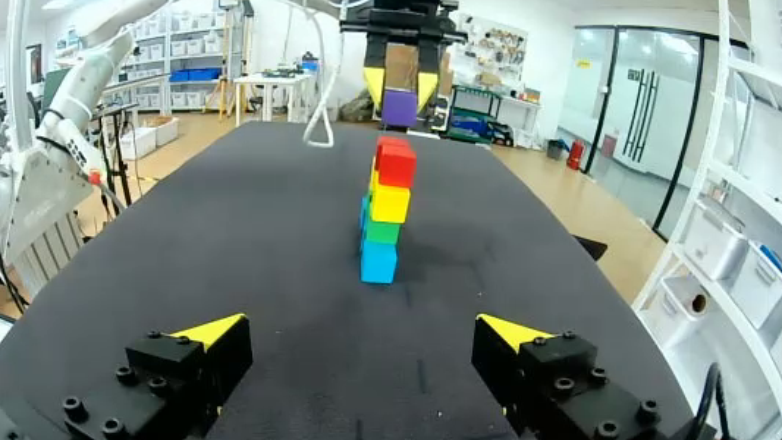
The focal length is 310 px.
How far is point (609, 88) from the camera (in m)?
3.272
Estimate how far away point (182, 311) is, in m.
0.220
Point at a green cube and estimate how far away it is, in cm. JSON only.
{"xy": [379, 232], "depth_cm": 28.8}
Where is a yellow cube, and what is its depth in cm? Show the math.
Position in the image: (388, 200)
Edge pixels: (372, 200), (408, 206)
Size in pixels = sqrt((408 - 372)^2 + (206 - 200)^2) = 36 px
Actual size ≈ 3.3 cm
Distance from the camera = focal length * actual size / size in pixels = 310 * 3.3 / 36 = 28.4 cm
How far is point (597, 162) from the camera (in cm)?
367.0
